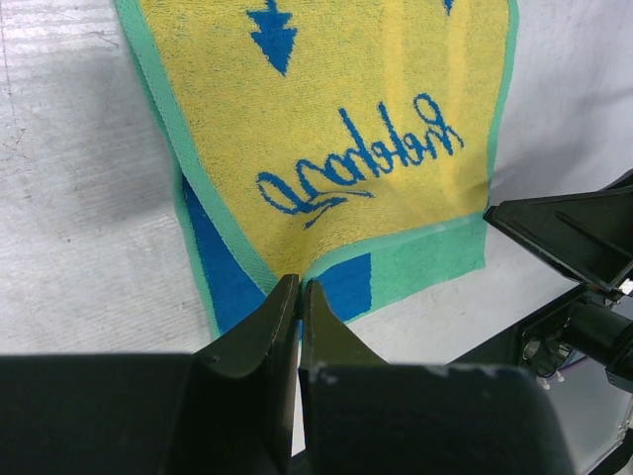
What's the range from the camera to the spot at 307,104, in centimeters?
21.7 centimeters

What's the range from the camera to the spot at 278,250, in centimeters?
23.8 centimeters

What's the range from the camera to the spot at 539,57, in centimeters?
30.3 centimeters

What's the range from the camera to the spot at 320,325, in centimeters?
9.5 centimeters

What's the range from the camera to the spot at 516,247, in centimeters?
38.2 centimeters

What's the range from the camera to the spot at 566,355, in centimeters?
48.6 centimeters

